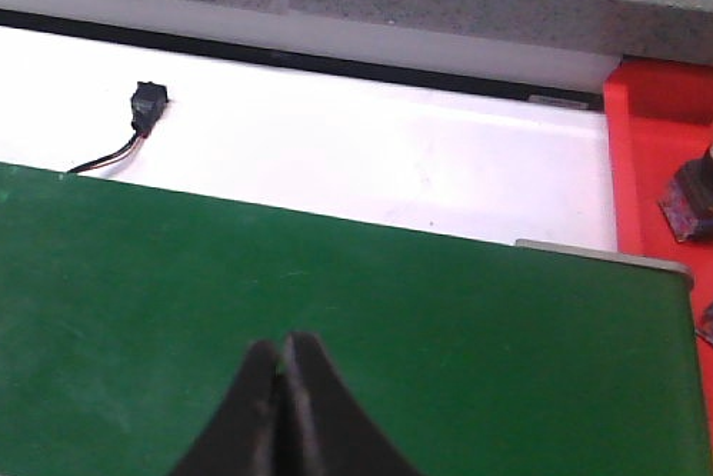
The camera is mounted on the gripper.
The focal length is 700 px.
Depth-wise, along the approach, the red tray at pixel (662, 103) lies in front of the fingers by 35.1 centimeters.
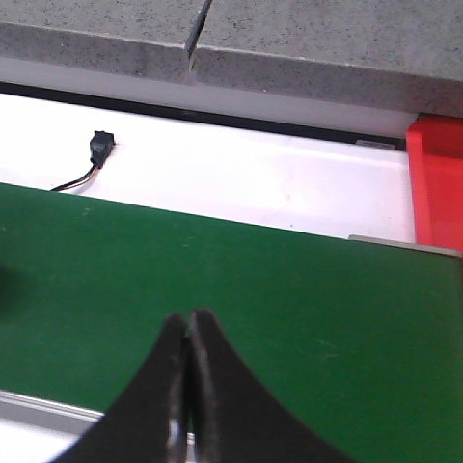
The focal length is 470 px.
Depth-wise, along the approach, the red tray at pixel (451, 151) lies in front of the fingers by 36.6 centimeters.
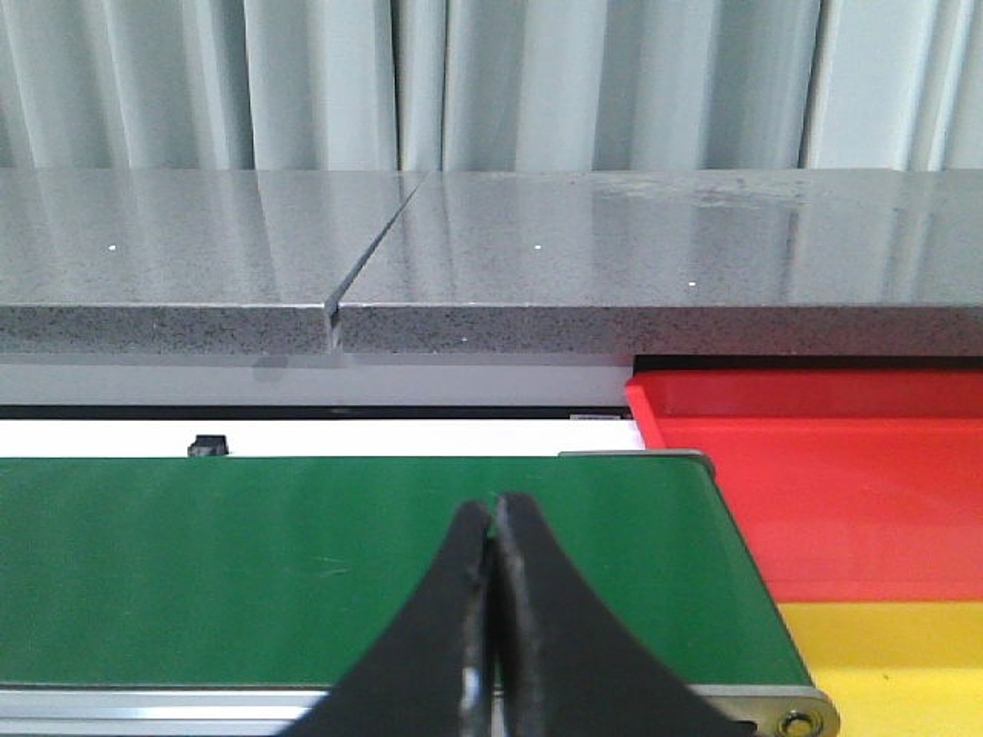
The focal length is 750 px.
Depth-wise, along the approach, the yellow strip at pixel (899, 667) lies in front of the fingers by 17.5 centimeters.
